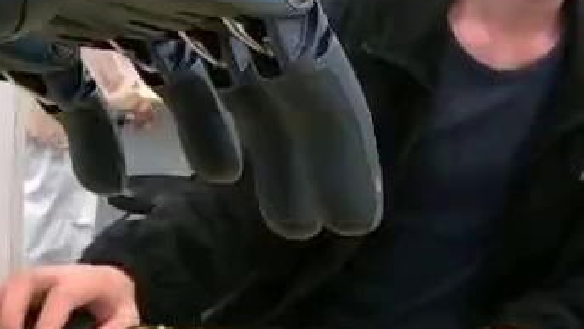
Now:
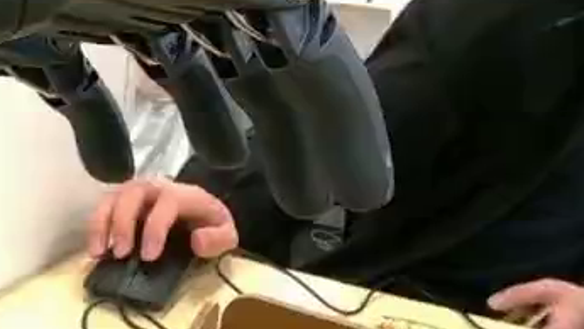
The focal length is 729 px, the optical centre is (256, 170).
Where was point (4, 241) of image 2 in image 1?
out of view
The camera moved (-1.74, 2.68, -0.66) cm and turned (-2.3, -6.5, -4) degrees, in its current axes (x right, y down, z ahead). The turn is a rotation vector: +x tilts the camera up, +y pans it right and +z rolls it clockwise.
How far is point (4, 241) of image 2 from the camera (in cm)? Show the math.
In image 1: out of view, so can't triangulate
Estimated depth: about 47.7 cm
